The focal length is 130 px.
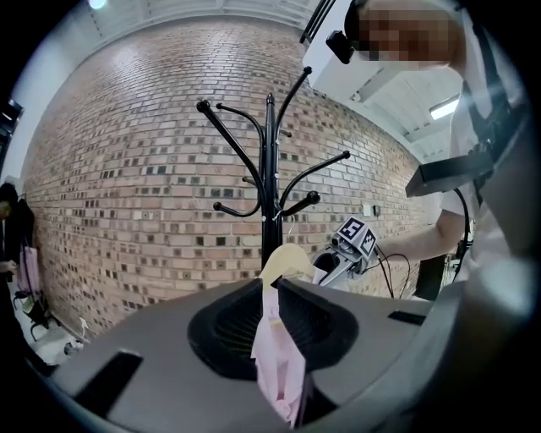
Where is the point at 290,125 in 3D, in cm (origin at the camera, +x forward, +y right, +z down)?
(80.6, 12.7, -63.3)

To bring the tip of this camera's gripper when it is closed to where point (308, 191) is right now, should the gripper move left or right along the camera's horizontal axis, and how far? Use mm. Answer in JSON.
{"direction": "right", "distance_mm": 228}

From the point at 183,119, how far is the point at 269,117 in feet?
2.27

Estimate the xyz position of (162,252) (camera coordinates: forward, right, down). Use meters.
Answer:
(0.537, -0.588, 0.210)

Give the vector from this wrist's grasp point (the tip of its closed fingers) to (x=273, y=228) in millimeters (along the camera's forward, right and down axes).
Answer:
(191, -6, -16)

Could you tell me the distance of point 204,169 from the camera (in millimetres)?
637

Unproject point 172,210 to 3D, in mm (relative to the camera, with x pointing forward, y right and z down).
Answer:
(572, -535, -16)

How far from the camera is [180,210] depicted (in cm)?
58.6

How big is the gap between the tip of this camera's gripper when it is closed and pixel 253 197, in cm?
61.7

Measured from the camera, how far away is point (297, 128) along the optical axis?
0.82 metres

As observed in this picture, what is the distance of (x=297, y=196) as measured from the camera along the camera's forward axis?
0.78 meters

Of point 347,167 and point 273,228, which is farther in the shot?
point 347,167

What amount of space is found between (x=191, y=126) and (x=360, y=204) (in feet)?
4.54

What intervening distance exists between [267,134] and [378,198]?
1280mm

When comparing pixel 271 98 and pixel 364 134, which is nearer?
pixel 271 98

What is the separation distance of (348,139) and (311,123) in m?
0.42

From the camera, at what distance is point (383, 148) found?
47.01 inches

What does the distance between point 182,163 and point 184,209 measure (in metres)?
0.27

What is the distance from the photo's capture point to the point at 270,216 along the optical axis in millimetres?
304

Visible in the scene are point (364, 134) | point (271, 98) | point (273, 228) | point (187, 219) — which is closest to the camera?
point (273, 228)

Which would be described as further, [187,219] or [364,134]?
[364,134]

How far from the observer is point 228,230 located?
648 millimetres

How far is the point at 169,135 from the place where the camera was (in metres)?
0.58

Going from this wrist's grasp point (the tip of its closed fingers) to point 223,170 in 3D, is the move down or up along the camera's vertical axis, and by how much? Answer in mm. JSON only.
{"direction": "up", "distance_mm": 293}

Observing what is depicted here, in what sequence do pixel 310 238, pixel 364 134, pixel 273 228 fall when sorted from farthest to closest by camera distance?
pixel 364 134 > pixel 310 238 > pixel 273 228

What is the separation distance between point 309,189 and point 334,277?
0.65 metres

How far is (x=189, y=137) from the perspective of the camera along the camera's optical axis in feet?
2.04
